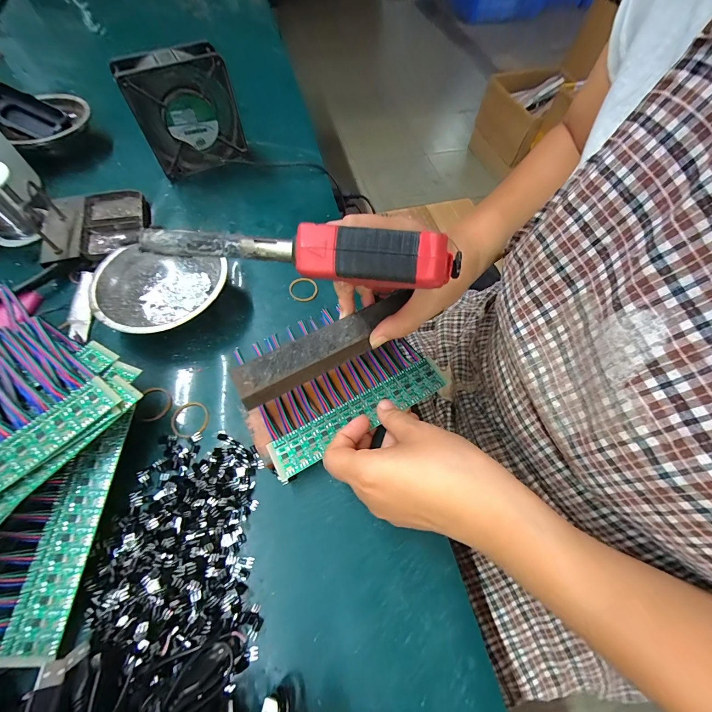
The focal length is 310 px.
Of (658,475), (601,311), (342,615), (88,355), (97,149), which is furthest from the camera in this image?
(97,149)

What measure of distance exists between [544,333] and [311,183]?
38.0 centimetres

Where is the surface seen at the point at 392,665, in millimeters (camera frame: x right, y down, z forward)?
(24, 206, 209)

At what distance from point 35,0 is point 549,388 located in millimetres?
1554

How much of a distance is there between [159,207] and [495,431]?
497 mm

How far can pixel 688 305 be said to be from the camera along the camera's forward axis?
0.141 m

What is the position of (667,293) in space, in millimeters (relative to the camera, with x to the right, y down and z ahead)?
(143, -29, 144)

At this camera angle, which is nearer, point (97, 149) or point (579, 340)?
point (579, 340)

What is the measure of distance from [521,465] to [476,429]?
52 mm

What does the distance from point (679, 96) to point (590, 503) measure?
0.775 ft

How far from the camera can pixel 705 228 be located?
0.443 feet

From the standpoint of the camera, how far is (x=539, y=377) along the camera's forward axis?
0.694 ft

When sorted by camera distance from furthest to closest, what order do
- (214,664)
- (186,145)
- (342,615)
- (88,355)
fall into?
(186,145), (88,355), (342,615), (214,664)

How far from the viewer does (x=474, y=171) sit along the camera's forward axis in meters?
1.663

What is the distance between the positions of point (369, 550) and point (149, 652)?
0.154 m

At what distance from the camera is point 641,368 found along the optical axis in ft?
0.489

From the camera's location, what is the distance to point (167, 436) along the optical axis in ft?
0.901

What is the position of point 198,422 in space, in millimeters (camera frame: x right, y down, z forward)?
(-141, 60, 283)

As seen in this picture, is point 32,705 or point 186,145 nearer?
point 32,705

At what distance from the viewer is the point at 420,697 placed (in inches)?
7.99

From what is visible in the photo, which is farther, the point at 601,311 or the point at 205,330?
the point at 205,330

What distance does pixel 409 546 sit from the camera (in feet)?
0.787

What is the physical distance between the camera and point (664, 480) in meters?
0.145
